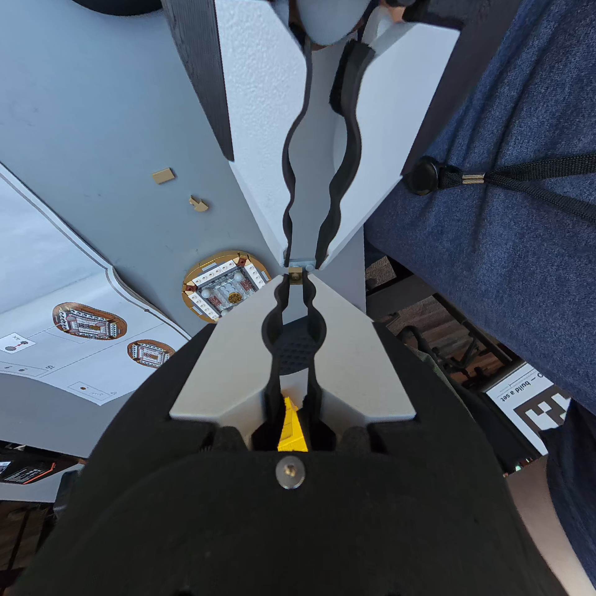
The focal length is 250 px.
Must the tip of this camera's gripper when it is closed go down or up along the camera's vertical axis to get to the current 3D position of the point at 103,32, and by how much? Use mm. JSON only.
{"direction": "up", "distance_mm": 146}

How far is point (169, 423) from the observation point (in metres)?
0.06

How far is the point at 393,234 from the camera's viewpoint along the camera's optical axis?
306mm

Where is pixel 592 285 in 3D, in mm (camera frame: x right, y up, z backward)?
(206, 9, -175)

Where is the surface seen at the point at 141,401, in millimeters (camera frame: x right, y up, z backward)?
(-43, -28, -68)

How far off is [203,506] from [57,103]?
24.6cm

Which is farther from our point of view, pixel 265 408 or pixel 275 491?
pixel 265 408

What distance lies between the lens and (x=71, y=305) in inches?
9.52

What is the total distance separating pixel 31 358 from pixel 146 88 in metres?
0.30

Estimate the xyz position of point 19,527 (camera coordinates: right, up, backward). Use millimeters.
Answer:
(-2352, -1938, -2114)

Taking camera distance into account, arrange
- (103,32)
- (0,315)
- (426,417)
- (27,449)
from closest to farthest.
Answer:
(426,417) < (103,32) < (0,315) < (27,449)

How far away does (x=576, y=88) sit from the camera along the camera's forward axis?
0.477ft

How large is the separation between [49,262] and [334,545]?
300 millimetres

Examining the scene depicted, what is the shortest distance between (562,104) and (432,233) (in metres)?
0.12

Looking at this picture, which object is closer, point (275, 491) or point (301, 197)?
point (275, 491)

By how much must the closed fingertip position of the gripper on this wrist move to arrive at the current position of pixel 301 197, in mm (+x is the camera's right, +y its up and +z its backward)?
(4, 91, -109)

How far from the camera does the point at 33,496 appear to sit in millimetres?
498

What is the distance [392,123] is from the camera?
85 millimetres

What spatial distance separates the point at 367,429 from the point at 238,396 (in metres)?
0.04

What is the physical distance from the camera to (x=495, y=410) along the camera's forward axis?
719 millimetres

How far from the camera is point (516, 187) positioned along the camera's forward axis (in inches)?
7.12

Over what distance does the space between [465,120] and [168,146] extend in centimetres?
23.5

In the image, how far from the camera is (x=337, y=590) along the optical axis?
3.7 cm

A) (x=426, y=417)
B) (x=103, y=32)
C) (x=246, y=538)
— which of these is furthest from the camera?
(x=103, y=32)

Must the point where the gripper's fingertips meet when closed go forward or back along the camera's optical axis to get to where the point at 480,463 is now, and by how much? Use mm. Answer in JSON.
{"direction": "back", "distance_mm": 98}

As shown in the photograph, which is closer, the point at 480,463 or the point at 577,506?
the point at 480,463

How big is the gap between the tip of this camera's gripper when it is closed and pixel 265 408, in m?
0.09
